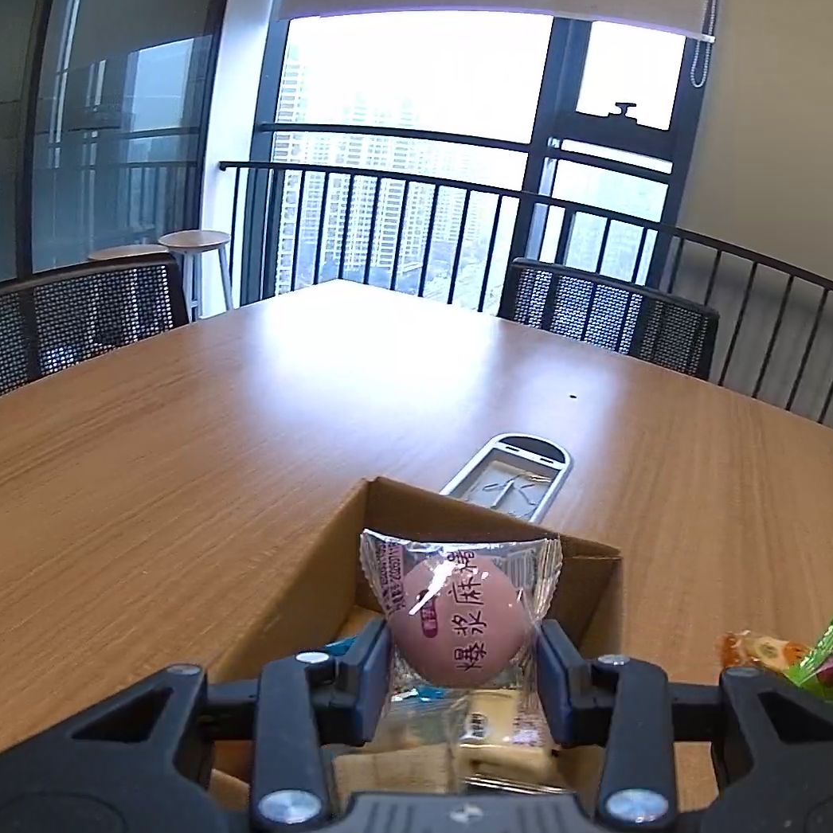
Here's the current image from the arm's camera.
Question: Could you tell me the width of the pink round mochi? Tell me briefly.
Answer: My estimate is 0.033m.

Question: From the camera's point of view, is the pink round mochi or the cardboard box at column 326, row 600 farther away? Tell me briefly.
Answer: It would be the cardboard box.

